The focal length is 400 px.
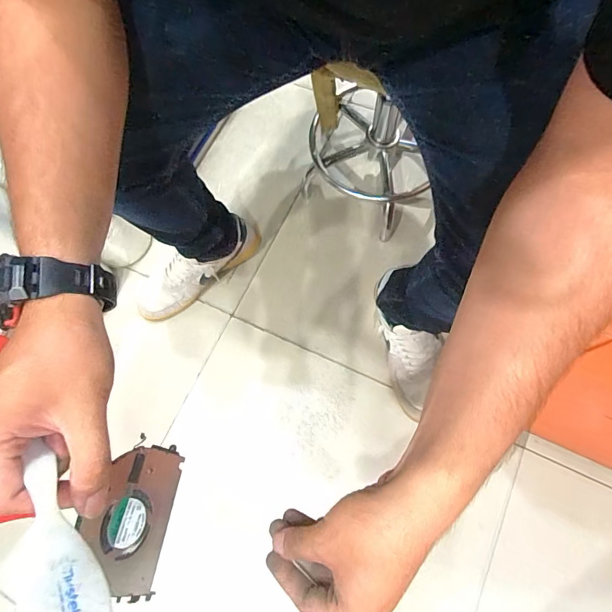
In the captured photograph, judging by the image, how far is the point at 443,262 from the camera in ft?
1.257

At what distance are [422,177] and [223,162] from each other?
0.461m

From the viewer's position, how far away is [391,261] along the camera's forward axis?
86.3cm

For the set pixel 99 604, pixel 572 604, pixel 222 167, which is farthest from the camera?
pixel 222 167

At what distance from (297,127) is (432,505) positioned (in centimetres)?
92.6

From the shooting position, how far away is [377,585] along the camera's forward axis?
0.239 meters

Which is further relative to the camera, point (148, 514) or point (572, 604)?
point (572, 604)

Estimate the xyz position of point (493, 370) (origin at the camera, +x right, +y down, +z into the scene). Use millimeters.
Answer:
(107, 37, 230)

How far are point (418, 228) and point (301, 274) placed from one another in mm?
277

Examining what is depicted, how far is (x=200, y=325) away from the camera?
2.732ft

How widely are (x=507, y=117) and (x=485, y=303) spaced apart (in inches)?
6.56

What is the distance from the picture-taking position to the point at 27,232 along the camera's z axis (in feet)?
0.814

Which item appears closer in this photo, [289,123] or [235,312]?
[235,312]

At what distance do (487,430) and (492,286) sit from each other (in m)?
0.085

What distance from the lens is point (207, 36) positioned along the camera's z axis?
37.8cm

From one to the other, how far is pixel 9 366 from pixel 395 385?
63.4cm

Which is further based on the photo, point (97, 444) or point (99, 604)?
point (97, 444)

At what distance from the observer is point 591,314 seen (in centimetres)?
21.9

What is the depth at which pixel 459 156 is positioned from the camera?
14.05 inches

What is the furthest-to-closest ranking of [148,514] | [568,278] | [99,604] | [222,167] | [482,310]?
[222,167]
[148,514]
[482,310]
[568,278]
[99,604]

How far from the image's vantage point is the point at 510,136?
311 millimetres

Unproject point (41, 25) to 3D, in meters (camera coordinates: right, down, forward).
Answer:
(-0.168, -0.178, 0.255)

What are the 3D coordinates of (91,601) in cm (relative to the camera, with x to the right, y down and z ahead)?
(-10.0, 13.8, 18.8)
